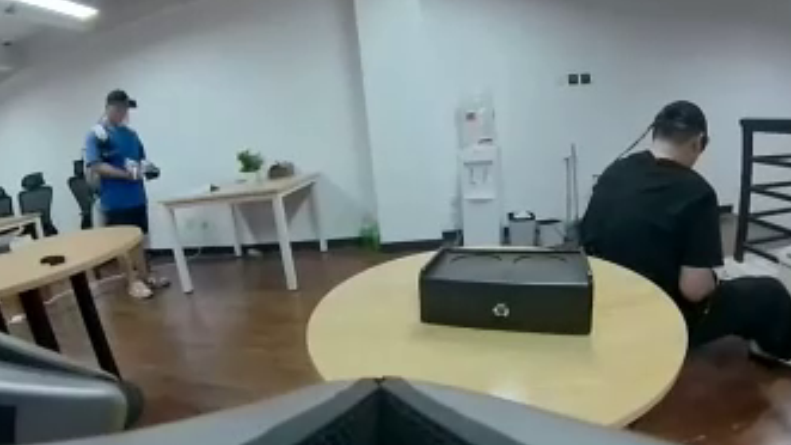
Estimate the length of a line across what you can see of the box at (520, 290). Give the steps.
Real size ≈ 24.1 cm
Endpoints: (418, 287), (593, 293)
Apparent size = √((593 - 418)² + (293 - 287)²) = 175 px
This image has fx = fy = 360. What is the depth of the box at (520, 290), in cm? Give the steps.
Distance from the camera = focal length × real size / apparent size = 360 × 24.1 / 175 = 49.6 cm
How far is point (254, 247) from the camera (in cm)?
352.6
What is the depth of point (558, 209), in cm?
299.0
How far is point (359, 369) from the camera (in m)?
0.428
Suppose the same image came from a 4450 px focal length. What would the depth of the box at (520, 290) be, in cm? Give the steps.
Distance from the camera = focal length × real size / apparent size = 4450 × 24.1 / 175 = 612.8 cm
